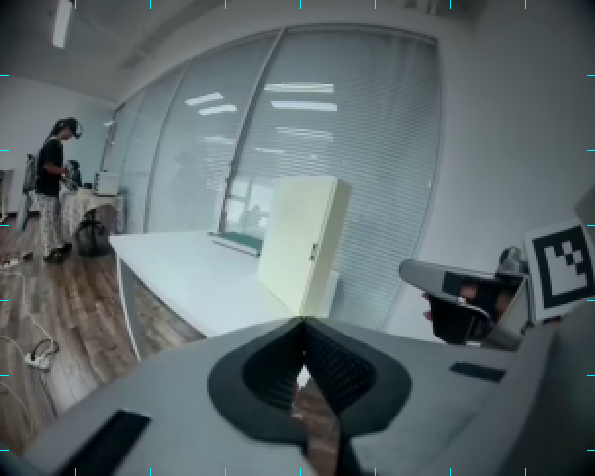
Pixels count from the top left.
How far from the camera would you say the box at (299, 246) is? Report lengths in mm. 361 millimetres
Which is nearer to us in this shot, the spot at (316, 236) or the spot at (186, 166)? the spot at (316, 236)
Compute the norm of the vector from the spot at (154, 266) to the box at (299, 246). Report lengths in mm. 418 millimetres
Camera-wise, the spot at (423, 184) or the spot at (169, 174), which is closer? the spot at (423, 184)
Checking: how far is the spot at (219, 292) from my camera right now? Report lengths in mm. 376 millimetres
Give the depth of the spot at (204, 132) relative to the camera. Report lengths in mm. 980 millimetres
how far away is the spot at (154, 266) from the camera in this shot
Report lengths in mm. 385 millimetres
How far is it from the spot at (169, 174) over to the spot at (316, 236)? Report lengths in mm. 1463 millimetres
